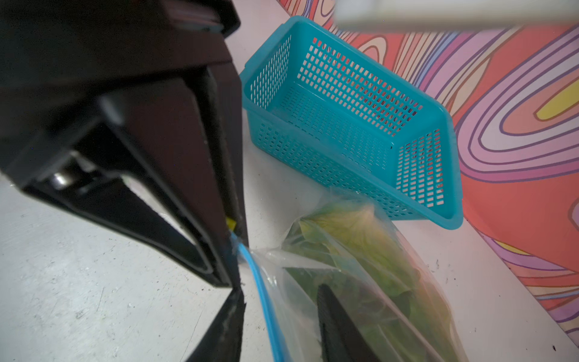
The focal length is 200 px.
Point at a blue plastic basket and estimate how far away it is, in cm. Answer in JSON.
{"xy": [344, 103], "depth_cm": 45.3}
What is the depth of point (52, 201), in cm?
7.0
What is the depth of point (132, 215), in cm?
8.2
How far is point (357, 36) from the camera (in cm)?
50.6
